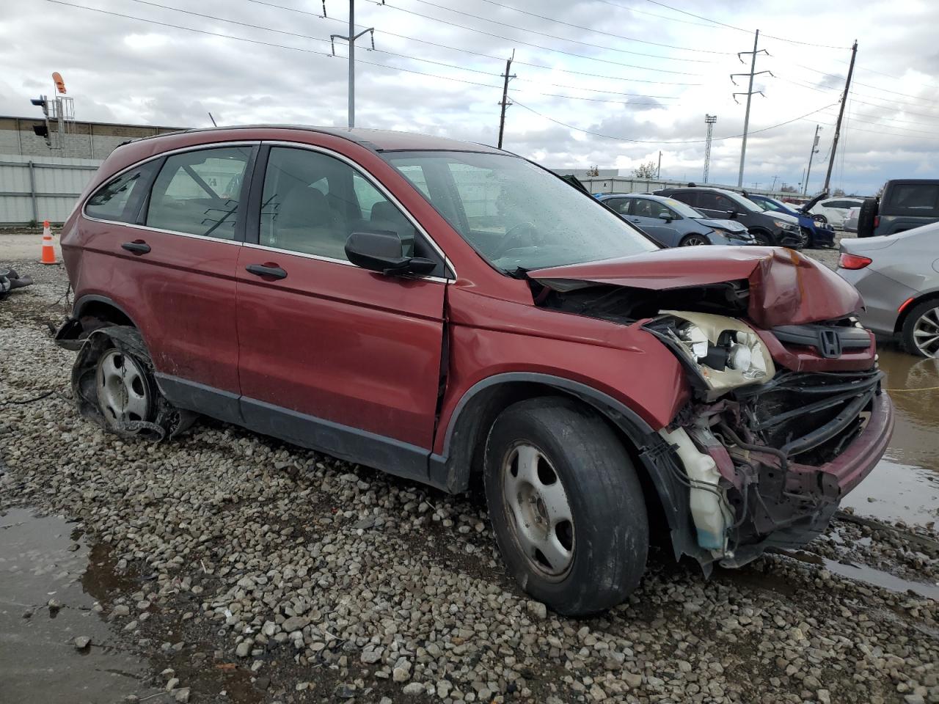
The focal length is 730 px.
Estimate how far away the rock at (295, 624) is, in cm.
276.4
